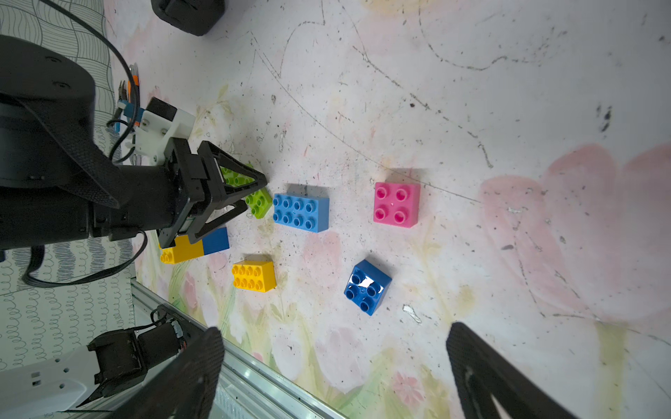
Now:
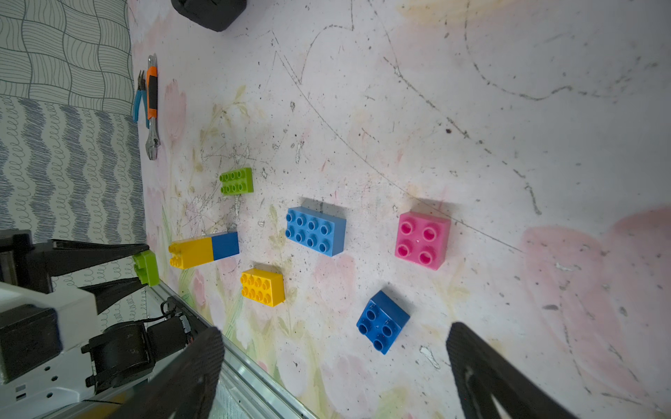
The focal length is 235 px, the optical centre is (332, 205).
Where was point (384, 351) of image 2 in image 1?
[370, 312]
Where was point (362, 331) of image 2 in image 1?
[349, 297]
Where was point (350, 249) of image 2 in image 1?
[334, 225]
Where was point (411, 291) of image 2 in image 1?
[391, 255]
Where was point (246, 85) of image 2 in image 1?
[229, 84]
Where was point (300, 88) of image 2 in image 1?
[280, 82]
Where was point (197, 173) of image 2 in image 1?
hidden
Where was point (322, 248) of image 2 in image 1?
[308, 226]
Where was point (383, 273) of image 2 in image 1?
[366, 243]
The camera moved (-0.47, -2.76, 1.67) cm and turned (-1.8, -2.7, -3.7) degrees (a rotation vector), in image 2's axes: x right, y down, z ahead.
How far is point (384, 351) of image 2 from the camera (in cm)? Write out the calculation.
Same point in image 1: (370, 312)
Lens distortion: small, but non-square pixels can throw off triangulation
Estimated depth: about 19.3 cm
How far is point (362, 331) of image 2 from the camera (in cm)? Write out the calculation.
Same point in image 1: (349, 297)
Lens distortion: small, but non-square pixels can throw off triangulation
Estimated depth: about 20.1 cm
